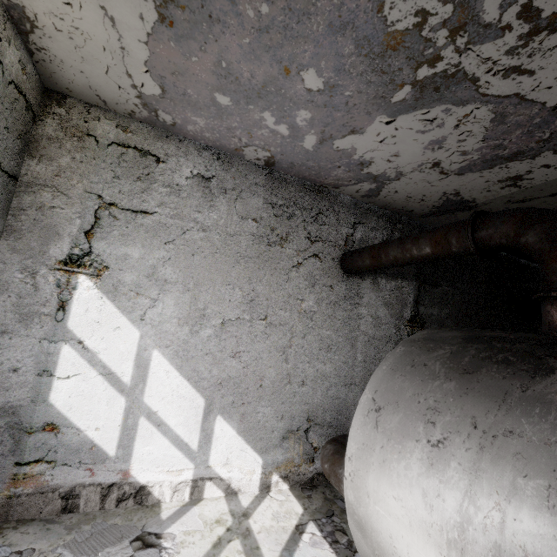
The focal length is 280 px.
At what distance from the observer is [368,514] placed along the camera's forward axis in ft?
9.77

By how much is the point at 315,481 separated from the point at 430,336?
464 centimetres

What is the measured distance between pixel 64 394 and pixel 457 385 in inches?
222

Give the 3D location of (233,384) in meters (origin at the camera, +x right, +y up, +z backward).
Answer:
(-0.91, -2.16, -5.68)

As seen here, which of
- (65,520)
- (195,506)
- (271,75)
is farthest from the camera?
(195,506)

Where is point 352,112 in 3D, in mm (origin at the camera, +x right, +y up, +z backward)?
(1192, 2656, -4461)

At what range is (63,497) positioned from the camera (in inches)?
175

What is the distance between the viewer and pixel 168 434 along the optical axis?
512 centimetres

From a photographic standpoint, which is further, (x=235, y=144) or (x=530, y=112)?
(x=235, y=144)

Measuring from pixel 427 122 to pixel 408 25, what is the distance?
166cm

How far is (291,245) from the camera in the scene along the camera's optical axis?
21.3 feet

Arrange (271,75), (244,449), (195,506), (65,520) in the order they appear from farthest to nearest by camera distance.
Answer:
(244,449) → (195,506) → (65,520) → (271,75)

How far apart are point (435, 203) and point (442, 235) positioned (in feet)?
10.1

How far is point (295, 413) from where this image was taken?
616 centimetres

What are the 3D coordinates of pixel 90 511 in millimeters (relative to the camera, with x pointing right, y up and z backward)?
(-3095, -3824, -4574)

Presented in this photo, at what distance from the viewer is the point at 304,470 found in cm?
613

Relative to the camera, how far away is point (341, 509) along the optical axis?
18.0 feet

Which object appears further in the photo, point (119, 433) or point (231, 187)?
point (231, 187)

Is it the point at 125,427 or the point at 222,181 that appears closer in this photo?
the point at 125,427

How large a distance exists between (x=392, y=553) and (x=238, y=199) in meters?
5.86

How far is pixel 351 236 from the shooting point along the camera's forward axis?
7.19 meters

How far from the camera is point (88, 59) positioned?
414cm

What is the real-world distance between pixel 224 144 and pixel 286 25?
279cm
